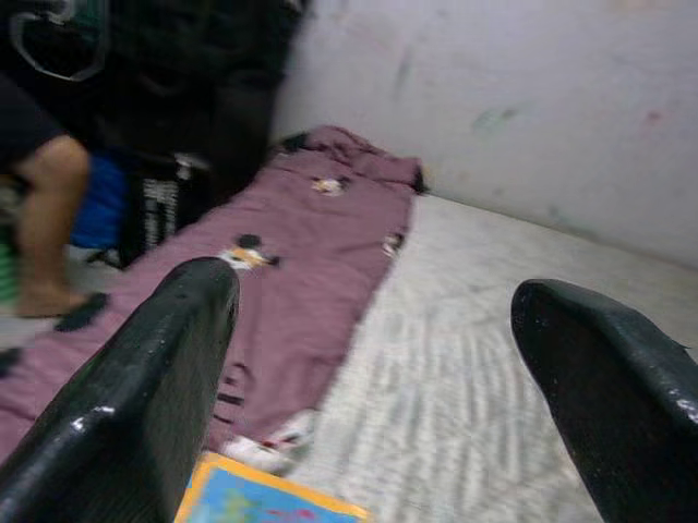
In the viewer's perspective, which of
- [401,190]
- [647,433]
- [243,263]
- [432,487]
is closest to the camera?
[647,433]

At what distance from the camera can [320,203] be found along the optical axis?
3.572 feet

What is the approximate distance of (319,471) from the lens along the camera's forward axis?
19.56 inches

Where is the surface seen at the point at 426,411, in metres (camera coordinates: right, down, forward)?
(0.103, 0.204, 0.605)

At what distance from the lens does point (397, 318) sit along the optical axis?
0.782m

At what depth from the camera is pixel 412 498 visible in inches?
19.21

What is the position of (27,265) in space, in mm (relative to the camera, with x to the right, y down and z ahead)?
(-747, 8, 1021)

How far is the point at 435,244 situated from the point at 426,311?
309 mm

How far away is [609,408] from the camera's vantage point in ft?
0.225

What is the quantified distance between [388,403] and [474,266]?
0.519 m

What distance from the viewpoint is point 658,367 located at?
6.2 centimetres

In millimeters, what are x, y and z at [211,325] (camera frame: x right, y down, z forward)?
(-26, 12, 82)

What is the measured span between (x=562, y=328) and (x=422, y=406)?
563 mm

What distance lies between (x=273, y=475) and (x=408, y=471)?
159mm

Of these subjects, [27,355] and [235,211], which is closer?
[27,355]

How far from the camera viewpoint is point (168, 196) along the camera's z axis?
4.153ft

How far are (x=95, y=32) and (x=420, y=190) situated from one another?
0.959 m

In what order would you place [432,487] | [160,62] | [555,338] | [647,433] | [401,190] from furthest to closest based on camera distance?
[401,190]
[160,62]
[432,487]
[555,338]
[647,433]

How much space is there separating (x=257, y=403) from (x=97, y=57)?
3.377ft

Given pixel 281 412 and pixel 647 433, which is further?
pixel 281 412

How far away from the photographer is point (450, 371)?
0.688 m

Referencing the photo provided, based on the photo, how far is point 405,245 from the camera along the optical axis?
1.050 m

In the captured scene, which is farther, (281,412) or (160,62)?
(160,62)
